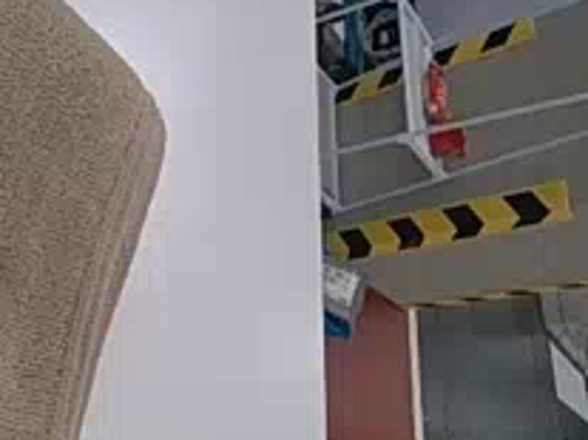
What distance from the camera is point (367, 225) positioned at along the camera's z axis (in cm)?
228.4

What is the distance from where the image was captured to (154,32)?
339 millimetres

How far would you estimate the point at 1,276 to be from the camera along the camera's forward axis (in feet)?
0.679

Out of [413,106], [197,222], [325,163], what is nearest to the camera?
[197,222]

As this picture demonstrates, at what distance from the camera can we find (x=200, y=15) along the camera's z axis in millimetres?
382

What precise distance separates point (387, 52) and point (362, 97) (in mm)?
218

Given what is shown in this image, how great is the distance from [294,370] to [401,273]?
7.240 feet

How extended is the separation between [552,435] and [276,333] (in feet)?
19.608

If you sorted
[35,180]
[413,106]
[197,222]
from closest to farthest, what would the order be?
1. [35,180]
2. [197,222]
3. [413,106]

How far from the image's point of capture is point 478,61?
2.321 meters

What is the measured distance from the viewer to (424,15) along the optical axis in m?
2.493

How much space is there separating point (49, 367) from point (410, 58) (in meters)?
1.957

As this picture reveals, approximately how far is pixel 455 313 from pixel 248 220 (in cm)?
363.6

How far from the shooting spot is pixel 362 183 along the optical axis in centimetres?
234.9

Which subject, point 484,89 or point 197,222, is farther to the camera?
point 484,89

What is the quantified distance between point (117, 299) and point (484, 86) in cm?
219.4

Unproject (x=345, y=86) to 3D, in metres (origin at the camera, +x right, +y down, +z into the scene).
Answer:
(0.189, -0.525, 2.554)

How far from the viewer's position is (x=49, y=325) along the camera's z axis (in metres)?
0.220

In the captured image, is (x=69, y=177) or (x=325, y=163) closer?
(x=69, y=177)

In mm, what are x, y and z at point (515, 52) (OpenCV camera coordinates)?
(726, -557, 2256)

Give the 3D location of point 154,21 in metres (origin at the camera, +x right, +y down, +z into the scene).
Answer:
(-0.078, -0.110, 0.341)

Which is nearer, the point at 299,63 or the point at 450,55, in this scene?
the point at 299,63

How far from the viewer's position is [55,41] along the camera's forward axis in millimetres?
237
